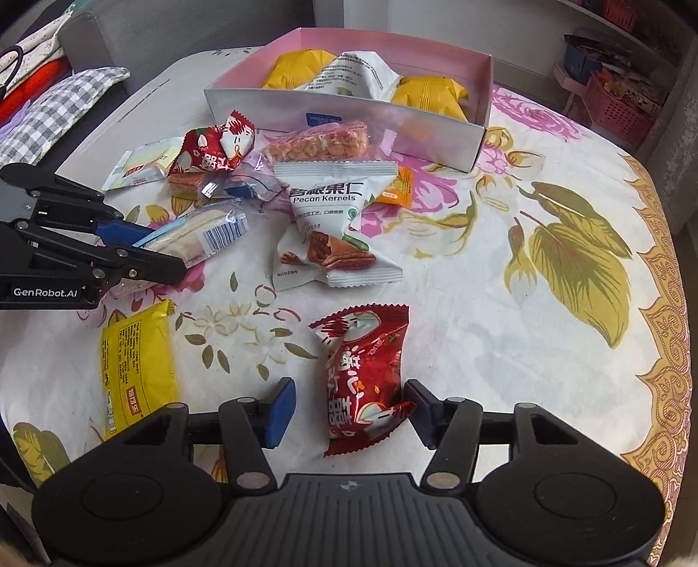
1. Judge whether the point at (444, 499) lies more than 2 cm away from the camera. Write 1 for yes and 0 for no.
1
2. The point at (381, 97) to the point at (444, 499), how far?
Roughly 26.3 cm.
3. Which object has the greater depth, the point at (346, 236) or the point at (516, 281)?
The point at (516, 281).
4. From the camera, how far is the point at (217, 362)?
Roughly 17.1 cm.
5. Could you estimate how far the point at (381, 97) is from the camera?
Roughly 21.8 cm.
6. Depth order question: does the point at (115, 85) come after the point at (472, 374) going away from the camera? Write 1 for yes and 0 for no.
1
